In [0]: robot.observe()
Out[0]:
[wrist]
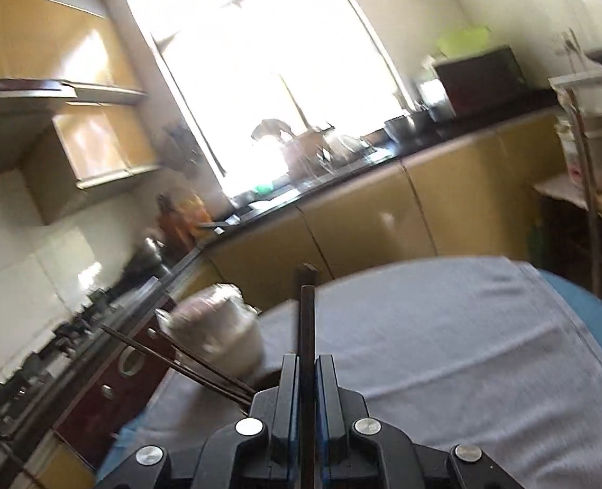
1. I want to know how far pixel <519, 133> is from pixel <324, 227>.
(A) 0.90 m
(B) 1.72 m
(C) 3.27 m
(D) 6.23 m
A
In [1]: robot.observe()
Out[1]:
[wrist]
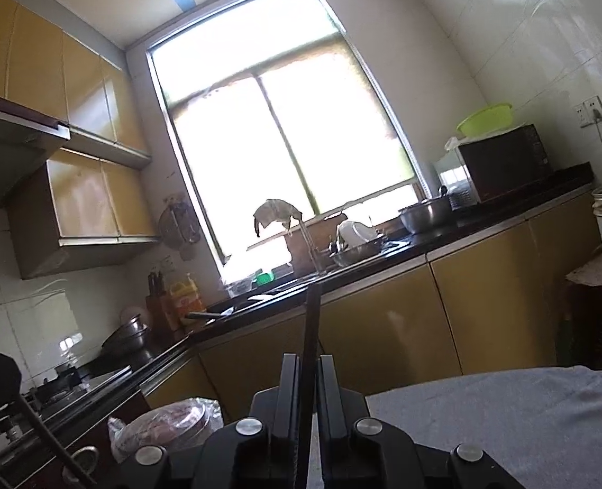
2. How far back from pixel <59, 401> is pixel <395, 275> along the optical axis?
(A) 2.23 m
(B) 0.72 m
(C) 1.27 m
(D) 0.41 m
D
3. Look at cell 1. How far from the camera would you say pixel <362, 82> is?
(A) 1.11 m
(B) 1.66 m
B
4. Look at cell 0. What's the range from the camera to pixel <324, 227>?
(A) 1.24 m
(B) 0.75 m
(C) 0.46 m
A
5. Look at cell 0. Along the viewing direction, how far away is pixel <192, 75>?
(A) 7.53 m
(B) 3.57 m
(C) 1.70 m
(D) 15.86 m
C
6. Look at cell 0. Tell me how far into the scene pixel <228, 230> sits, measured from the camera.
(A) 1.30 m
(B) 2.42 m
A
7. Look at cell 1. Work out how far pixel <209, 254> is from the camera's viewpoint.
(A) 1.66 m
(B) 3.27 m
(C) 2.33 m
A
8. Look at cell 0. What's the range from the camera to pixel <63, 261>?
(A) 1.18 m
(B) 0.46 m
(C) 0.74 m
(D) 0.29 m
A
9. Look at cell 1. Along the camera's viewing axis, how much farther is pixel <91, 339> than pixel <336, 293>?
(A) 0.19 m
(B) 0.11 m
A
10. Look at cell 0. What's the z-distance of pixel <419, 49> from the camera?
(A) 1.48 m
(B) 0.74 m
A
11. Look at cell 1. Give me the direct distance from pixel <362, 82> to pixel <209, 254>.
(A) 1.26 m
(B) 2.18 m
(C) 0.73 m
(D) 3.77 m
A
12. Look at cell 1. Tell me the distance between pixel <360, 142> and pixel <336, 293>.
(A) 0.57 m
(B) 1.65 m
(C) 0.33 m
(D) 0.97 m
D
